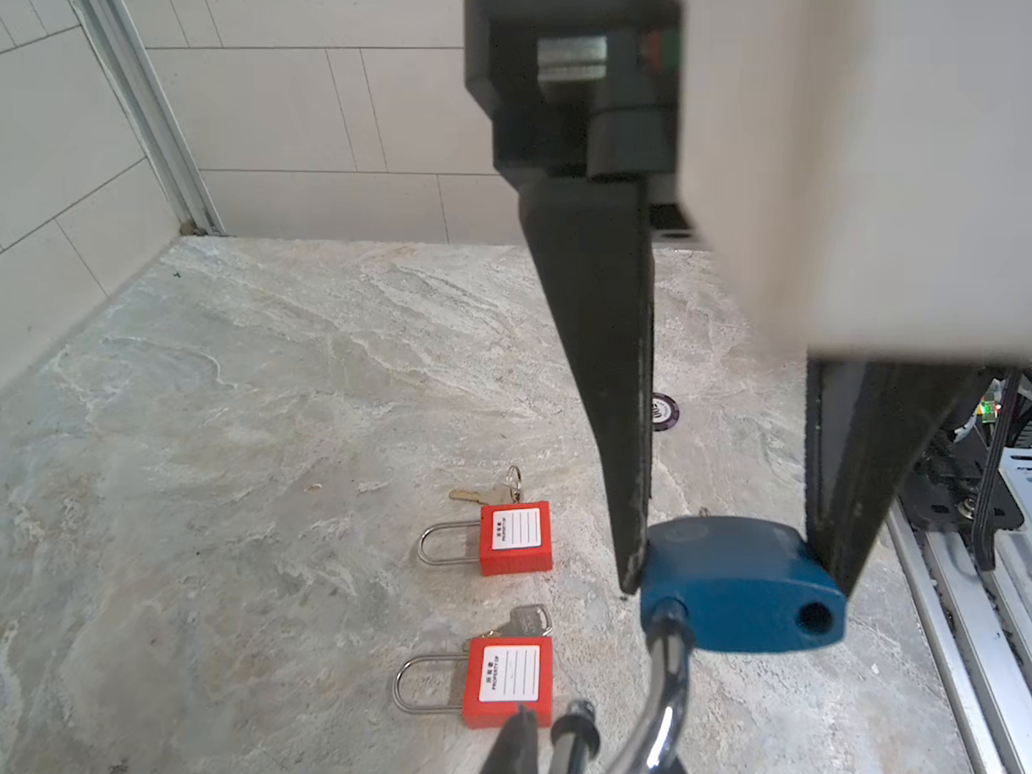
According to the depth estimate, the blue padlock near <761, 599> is 10.2 cm from the camera.
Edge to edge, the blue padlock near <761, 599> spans 3.5 cm.
